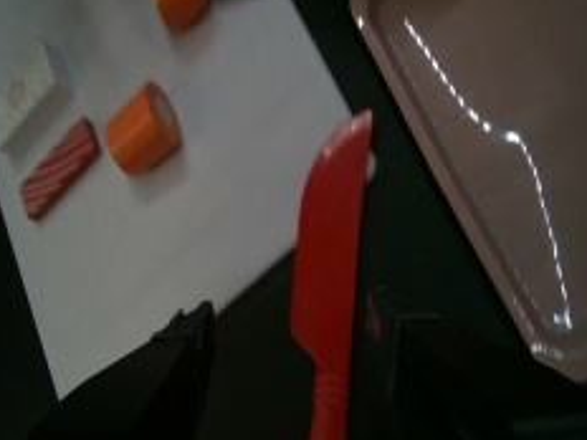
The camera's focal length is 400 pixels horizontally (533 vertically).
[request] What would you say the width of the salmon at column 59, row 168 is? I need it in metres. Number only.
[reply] 0.029
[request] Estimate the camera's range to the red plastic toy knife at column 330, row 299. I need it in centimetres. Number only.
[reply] 24.7
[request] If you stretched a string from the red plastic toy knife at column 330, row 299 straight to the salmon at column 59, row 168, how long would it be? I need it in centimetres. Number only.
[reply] 23.3
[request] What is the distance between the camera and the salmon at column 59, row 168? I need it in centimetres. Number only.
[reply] 32.0
